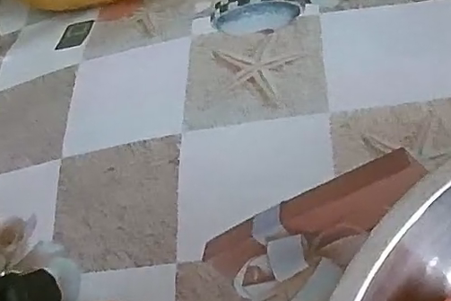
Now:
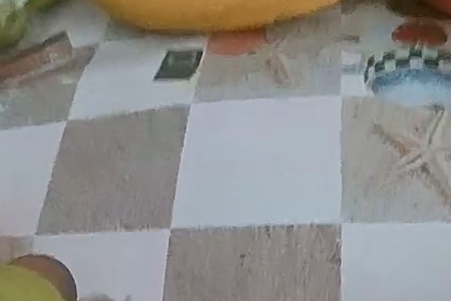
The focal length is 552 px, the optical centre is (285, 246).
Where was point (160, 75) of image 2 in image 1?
[60, 45]
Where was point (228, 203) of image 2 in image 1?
[103, 132]
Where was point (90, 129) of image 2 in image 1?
[10, 96]
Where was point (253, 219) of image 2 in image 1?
[120, 141]
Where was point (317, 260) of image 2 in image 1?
[164, 163]
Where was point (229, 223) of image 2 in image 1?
[103, 147]
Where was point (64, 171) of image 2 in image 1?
out of view
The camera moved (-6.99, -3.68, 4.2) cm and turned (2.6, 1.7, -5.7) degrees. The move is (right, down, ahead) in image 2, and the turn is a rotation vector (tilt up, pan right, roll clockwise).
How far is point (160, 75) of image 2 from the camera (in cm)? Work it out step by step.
In image 1: (60, 45)
Lens distortion: too large to triangulate
Depth by eye ~ 25.7 cm
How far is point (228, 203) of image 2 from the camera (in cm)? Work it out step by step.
In image 1: (103, 132)
Lens distortion: too large to triangulate
Depth by eye ~ 21.7 cm
